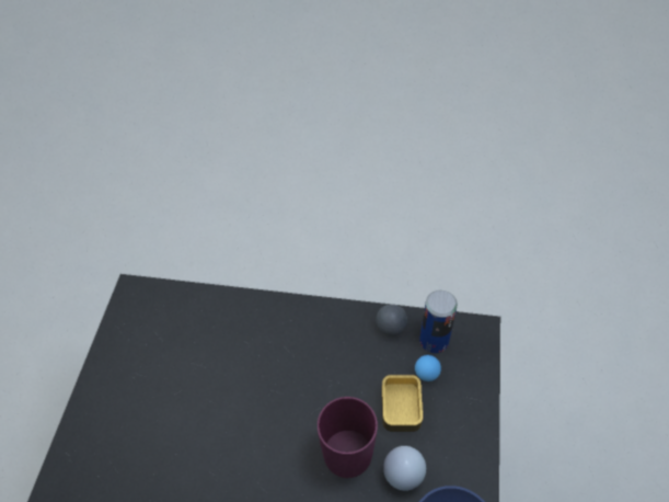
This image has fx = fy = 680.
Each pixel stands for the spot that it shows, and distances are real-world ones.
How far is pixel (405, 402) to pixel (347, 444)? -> Approx. 124 millimeters
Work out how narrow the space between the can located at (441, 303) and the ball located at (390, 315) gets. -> Approx. 28 millimeters
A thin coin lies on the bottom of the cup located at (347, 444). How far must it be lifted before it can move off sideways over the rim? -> Approx. 117 millimeters
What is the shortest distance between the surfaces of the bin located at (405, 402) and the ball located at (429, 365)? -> Approx. 7 millimeters
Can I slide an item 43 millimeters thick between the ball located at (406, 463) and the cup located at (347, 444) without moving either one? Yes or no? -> No
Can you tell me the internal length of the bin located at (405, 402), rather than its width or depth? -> Approx. 81 millimeters
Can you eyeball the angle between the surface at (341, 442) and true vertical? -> Approx. 90°
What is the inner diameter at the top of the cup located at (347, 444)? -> Approx. 86 millimeters
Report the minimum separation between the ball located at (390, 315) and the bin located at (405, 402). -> Approx. 83 millimeters
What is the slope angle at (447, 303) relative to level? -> Approx. 0°
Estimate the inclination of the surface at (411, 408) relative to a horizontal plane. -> Approx. 0°
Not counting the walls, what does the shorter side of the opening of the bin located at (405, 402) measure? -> Approx. 56 millimeters
